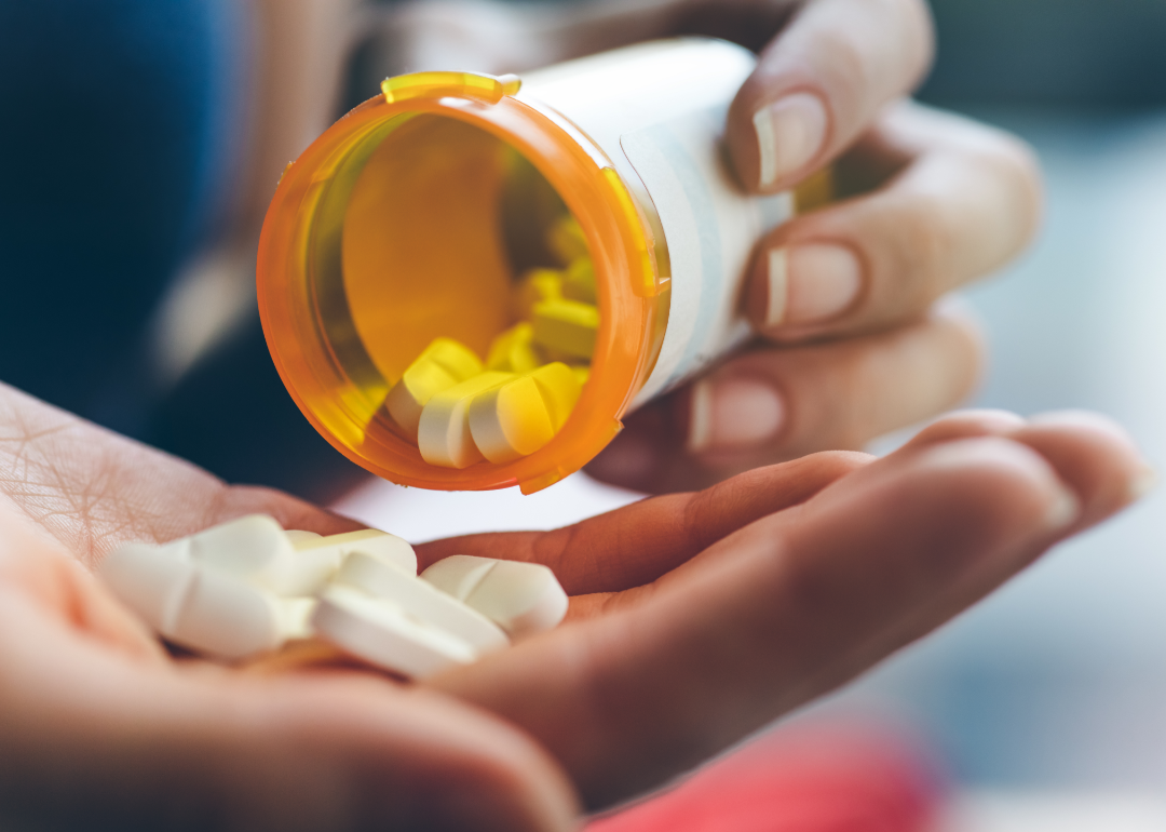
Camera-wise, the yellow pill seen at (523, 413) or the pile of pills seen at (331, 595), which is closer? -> The pile of pills.
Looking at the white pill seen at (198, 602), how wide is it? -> 0.7 cm.
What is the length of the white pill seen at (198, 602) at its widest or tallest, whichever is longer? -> 1.8 cm.
